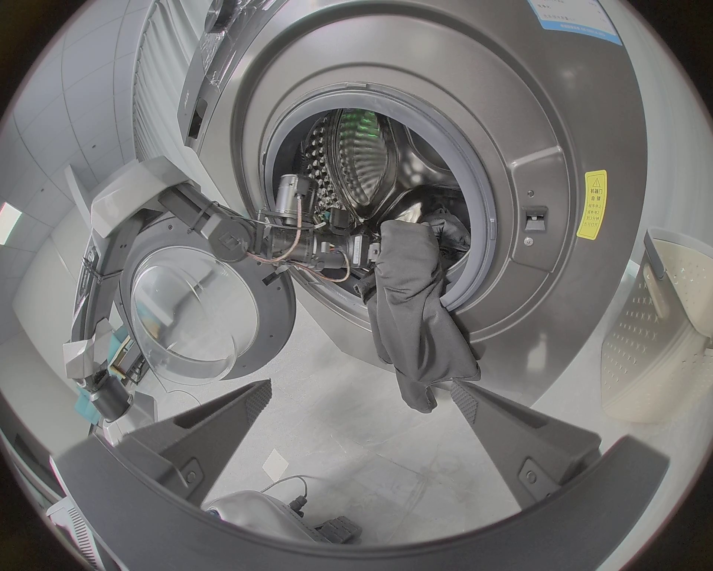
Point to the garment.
column 416, row 313
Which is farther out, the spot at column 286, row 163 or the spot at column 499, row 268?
the spot at column 286, row 163
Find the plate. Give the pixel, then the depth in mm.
I can't see the plate here.
